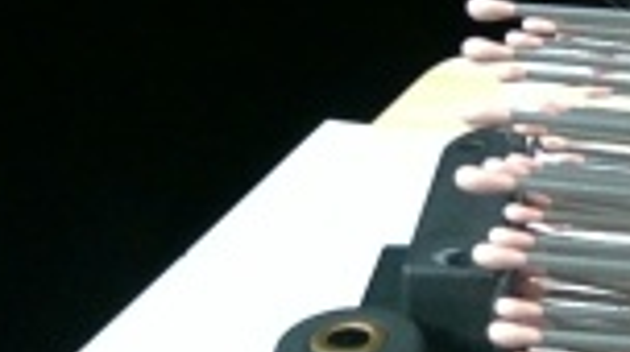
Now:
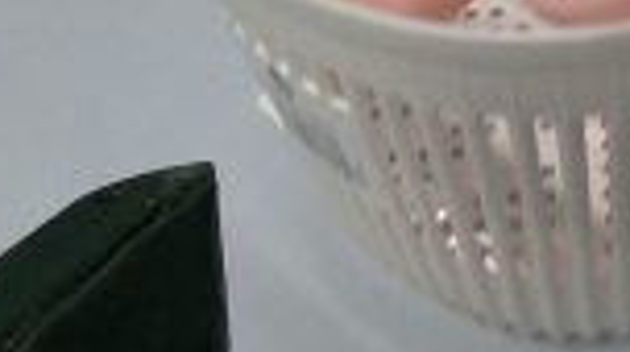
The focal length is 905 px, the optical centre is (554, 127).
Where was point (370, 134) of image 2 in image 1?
out of view
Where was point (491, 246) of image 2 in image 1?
out of view
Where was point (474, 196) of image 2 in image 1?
out of view
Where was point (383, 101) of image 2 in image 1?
out of view
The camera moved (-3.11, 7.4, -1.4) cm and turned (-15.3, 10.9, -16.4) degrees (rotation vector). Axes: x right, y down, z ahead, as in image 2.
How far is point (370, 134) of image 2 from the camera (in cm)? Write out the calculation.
In image 1: out of view, so can't triangulate
Depth by eye: about 16.5 cm
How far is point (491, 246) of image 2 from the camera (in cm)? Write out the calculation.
In image 1: out of view, so can't triangulate
Depth by eye: about 18.1 cm
